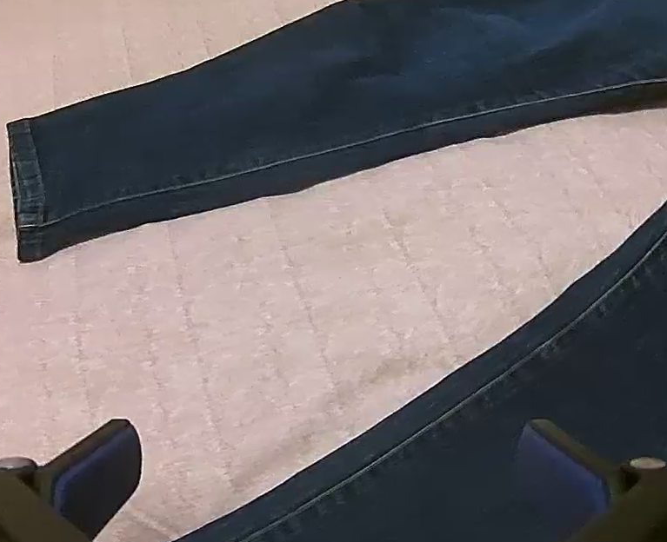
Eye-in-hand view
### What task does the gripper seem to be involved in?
Handling or folding clothing

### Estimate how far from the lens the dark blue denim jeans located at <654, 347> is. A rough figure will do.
13in

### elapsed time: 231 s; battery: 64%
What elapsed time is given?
The elapsed time given is 231 s.

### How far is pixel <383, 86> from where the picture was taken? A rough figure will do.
19in

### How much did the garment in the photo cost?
The photo can't tell us what the garment cost.

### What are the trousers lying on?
A pale pink fabric surface

